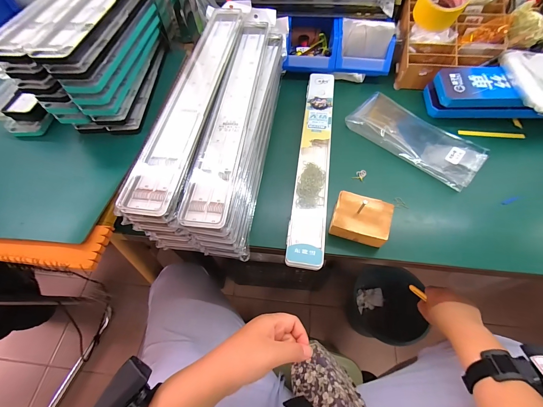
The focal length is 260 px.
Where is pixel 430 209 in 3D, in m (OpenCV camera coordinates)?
(0.268, 0.011, 0.433)

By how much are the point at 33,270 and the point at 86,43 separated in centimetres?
113.1

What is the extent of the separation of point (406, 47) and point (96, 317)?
1.34 m

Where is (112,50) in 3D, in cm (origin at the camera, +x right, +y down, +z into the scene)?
(-25.0, -24.1, 40.5)

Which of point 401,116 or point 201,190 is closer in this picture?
point 201,190

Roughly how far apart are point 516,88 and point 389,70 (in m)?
0.23

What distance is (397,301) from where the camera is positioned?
0.94 m

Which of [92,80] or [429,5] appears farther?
[429,5]

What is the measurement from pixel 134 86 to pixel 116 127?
84 millimetres

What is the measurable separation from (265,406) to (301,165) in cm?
37.8

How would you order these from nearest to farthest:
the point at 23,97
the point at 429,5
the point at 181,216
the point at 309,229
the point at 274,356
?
the point at 274,356 → the point at 181,216 → the point at 309,229 → the point at 23,97 → the point at 429,5

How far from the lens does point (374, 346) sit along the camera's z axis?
932 mm

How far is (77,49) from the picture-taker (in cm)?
35.1

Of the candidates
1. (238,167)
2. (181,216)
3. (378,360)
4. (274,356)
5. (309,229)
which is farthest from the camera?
(378,360)

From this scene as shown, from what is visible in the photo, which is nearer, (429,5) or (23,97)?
(23,97)

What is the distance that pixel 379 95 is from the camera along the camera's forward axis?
0.57 metres

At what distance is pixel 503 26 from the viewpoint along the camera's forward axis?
52.6 centimetres

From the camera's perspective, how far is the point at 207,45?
18.21 inches

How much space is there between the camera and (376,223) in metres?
0.39

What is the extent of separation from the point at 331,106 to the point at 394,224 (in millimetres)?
273

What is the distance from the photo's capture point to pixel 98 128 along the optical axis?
44.9cm

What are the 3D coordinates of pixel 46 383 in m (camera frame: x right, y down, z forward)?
(-0.884, 0.707, 1.008)

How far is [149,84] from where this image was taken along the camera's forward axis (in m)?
0.51
